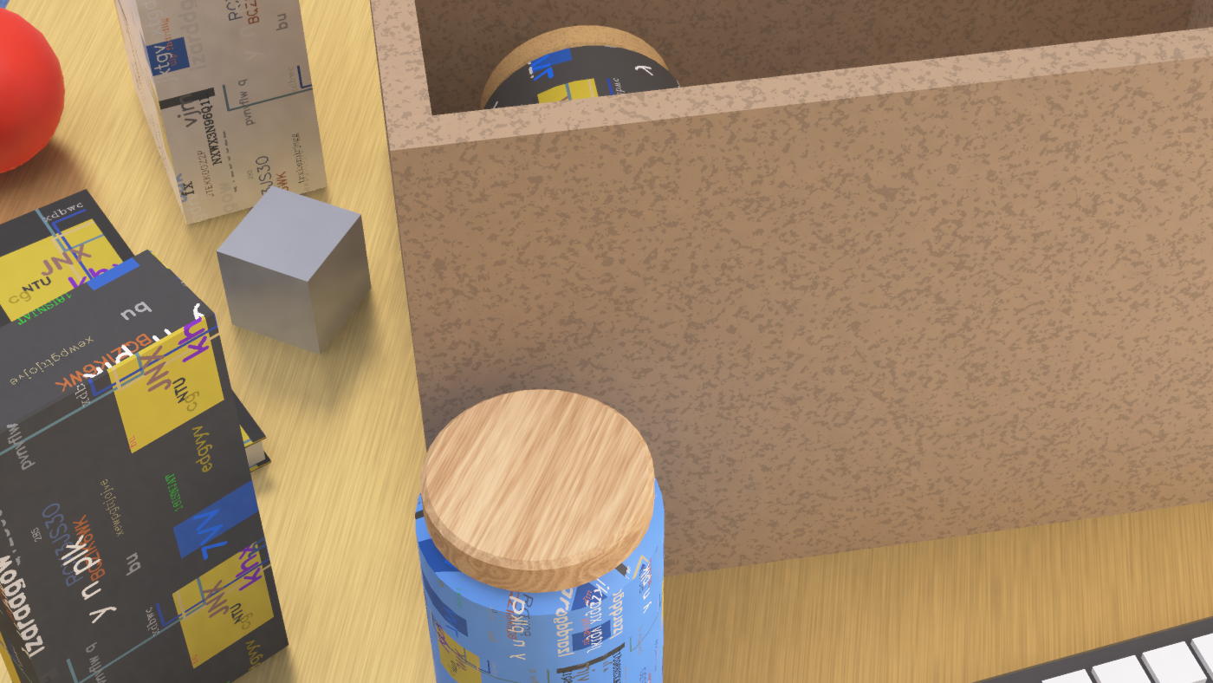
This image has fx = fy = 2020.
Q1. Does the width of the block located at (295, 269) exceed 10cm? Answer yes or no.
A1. no

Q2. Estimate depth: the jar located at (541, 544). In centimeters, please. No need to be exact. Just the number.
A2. 59

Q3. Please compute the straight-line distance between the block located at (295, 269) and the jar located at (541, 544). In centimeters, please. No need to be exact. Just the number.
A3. 24

